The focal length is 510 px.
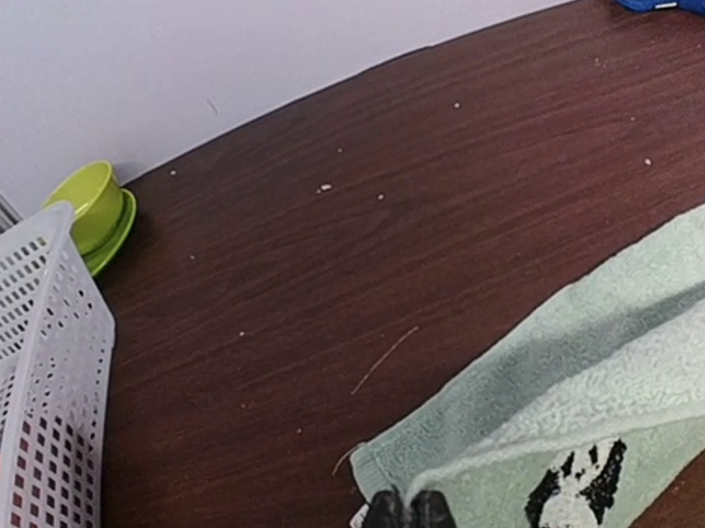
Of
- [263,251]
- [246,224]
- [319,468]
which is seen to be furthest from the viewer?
[246,224]

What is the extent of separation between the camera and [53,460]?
242 millimetres

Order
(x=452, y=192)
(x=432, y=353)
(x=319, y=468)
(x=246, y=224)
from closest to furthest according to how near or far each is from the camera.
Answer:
(x=319, y=468) < (x=432, y=353) < (x=452, y=192) < (x=246, y=224)

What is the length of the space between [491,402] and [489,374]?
0.057ft

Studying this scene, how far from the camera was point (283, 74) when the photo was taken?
0.52 metres

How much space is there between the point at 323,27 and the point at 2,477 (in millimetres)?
480

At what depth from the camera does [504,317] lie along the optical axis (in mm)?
279

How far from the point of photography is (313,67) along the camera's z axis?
20.49 inches

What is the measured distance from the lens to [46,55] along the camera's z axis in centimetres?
44.1

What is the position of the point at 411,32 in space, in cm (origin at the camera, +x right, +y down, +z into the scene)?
(6.0, -25.2, 51.0)

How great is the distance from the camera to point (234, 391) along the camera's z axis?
0.31 metres

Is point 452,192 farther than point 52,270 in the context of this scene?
Yes

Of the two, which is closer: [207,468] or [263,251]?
[207,468]

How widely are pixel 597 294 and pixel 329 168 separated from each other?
25.5 cm

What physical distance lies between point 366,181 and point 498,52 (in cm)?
21.3

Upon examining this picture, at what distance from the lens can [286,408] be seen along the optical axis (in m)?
0.29

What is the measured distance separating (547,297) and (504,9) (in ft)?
1.27

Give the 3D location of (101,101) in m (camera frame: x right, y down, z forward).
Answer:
(-0.279, -0.174, 0.495)

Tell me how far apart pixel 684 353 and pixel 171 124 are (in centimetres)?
52.8

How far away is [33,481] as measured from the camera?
0.709 feet

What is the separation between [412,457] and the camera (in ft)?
0.80

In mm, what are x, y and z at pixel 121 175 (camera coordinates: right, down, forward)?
(-277, -103, 560)

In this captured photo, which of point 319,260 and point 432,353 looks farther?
point 319,260
